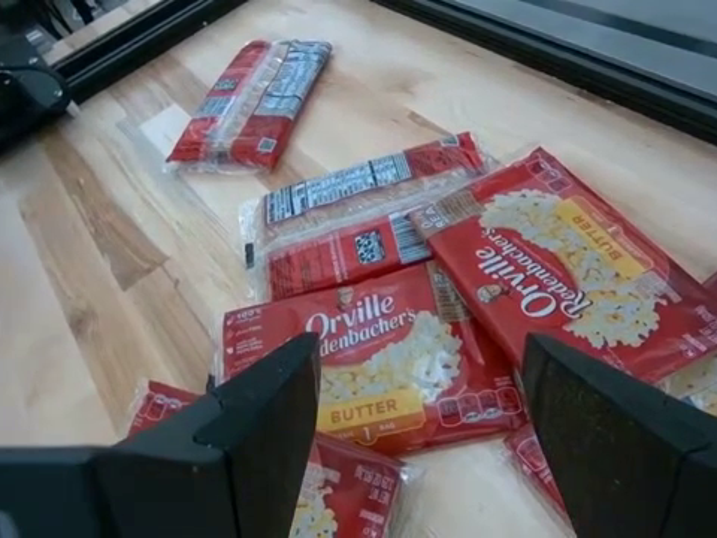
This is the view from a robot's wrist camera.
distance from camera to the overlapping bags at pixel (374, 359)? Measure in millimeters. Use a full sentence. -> Relative to the camera, the overlapping bags at pixel (374, 359) sits at a depth of 265 millimeters.
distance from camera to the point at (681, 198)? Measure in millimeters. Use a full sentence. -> Relative to the camera, the point at (681, 198) sits at a depth of 294 millimeters.
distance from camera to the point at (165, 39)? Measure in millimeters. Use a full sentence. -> Relative to the camera, the point at (165, 39) sits at a depth of 571 millimeters.
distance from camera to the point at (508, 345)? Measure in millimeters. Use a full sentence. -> Relative to the camera, the point at (508, 345) sits at a depth of 245 millimeters.
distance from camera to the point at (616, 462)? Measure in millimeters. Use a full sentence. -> Relative to the camera, the point at (616, 462) sits at a depth of 70 millimeters.
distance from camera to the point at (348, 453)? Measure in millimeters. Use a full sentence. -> Relative to the camera, the point at (348, 453) sits at a depth of 223 millimeters.
